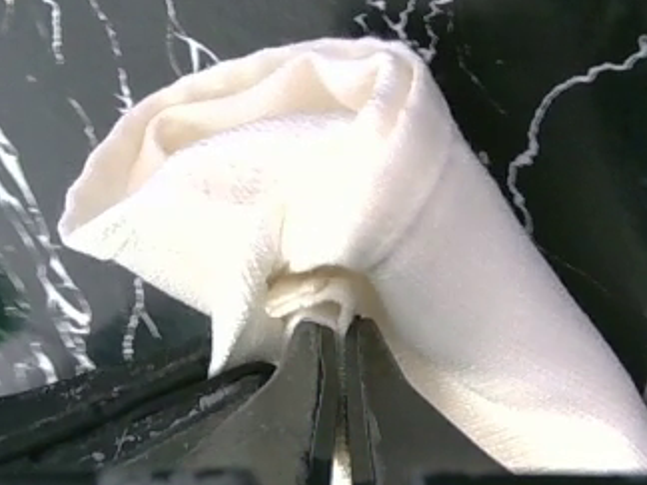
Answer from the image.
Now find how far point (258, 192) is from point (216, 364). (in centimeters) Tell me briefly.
Somewhere around 3.1 cm.
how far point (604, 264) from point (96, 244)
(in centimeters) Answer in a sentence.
It's about 8.9 cm.
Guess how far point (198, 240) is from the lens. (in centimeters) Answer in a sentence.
That's 13.7 cm.
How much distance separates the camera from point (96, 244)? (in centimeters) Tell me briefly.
Looks like 13.9 cm.
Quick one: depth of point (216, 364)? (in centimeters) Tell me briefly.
Roughly 13.8 cm.
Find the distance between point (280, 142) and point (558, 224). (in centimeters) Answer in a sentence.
It's about 5.1 cm.
